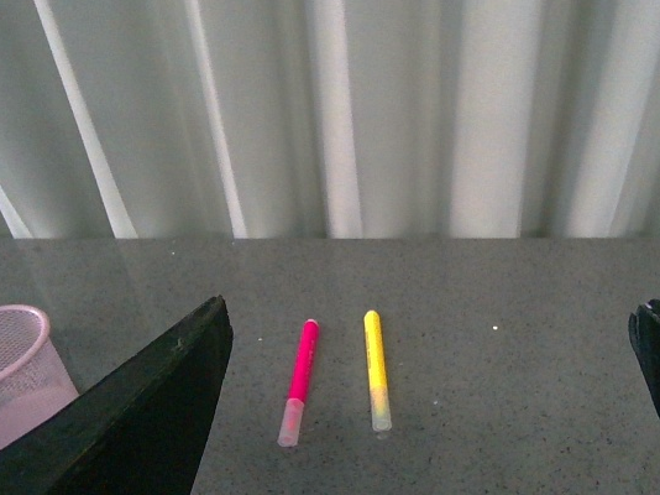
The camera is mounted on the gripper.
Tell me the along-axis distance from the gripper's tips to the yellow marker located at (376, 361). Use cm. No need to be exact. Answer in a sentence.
The axial distance from the jaws to the yellow marker located at (376, 361) is 24 cm.
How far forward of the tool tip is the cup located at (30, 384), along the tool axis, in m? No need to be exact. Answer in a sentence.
The axial distance from the jaws to the cup located at (30, 384) is 0.15 m.
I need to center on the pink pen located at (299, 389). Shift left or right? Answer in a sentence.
The side of the gripper that the pink pen located at (299, 389) is on is the left.
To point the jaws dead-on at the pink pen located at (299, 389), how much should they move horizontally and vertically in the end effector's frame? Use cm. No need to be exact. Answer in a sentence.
The alignment correction needed for the pink pen located at (299, 389) in the end effector's frame is 8 cm left and 28 cm down.
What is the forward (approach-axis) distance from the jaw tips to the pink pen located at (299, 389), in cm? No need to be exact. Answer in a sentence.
Depth-wise, along the approach, the pink pen located at (299, 389) lies in front of the fingers by 21 cm.
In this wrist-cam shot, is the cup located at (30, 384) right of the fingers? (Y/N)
N.
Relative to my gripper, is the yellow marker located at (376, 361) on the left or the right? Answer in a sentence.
To bring the tool in line with the yellow marker located at (376, 361), nudge it left.
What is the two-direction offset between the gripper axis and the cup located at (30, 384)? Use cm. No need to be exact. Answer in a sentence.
To center the cup located at (30, 384) on the tool axis, the gripper moves 25 cm left and 21 cm down.
